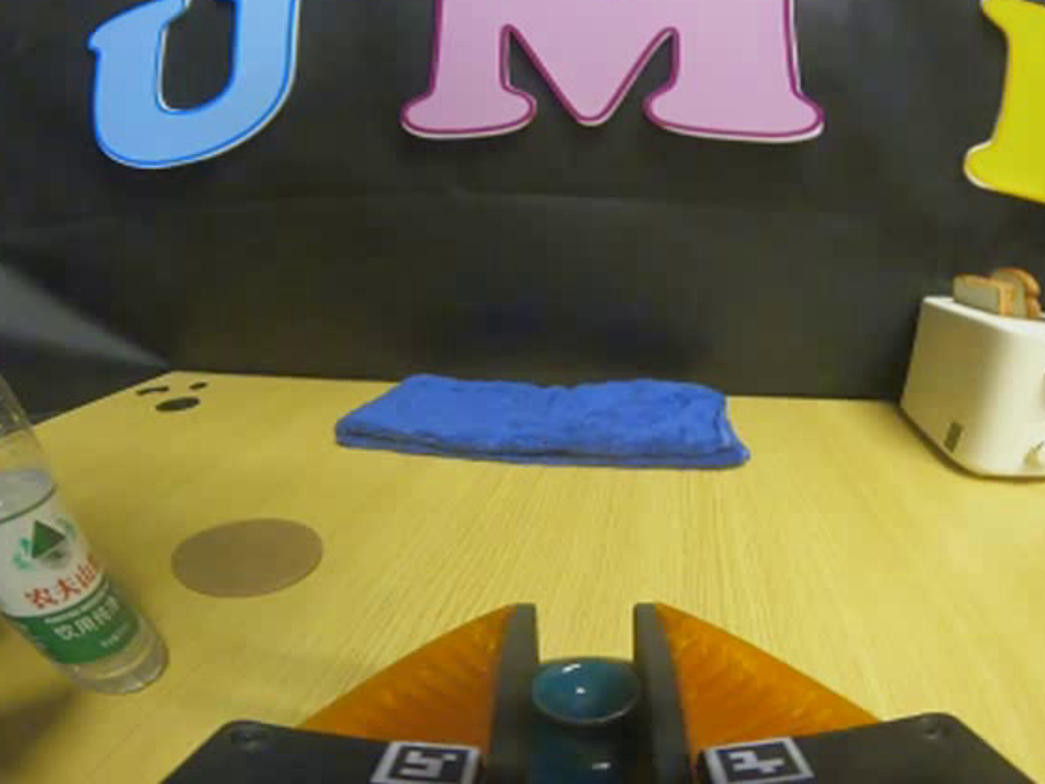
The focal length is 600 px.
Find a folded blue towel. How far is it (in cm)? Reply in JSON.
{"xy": [540, 422], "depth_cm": 57.3}
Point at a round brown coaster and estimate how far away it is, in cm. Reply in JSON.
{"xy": [247, 557], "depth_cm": 34.9}
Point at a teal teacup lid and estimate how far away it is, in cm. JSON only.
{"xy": [583, 764], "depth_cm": 9.5}
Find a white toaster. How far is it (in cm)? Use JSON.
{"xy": [1006, 388], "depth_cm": 43.3}
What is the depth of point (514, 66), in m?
0.525
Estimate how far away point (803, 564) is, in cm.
35.2
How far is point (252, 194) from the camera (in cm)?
61.7
